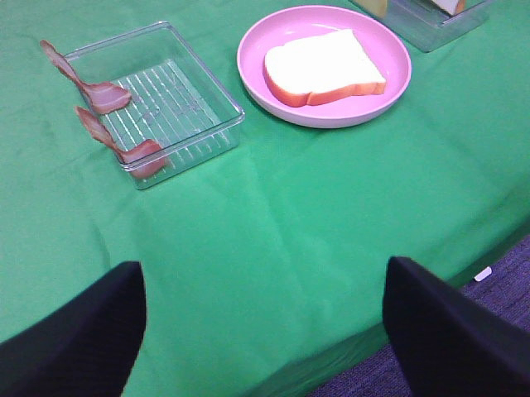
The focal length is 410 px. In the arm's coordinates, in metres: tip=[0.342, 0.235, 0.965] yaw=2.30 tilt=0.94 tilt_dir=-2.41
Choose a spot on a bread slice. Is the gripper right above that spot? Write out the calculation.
Bread slice: pixel (326, 68)
Where the gripper would land: (254, 388)
Error right in the image ≈ 0.081 m
Error up in the image ≈ 0.344 m
Image right, in the arm's axes = (cos(yaw), sin(yaw)) = (cos(2.30), sin(2.30)) = (-0.666, 0.746)
Image up, in the arm's axes = (-sin(yaw), cos(yaw)) = (-0.746, -0.666)
Move = error right × image right + error up × image up = 0.081 × (-0.666, 0.746) + 0.344 × (-0.746, -0.666) = (-0.311, -0.169) m
Target = tip + move = (0.342, 0.235) + (-0.311, -0.169) = (0.031, 0.066) m
Distance to move = √((-0.311)² + (-0.169)²) = 0.354 m
Lined up (within 0.02 m)? 0.354 ≥ 0.02, so no
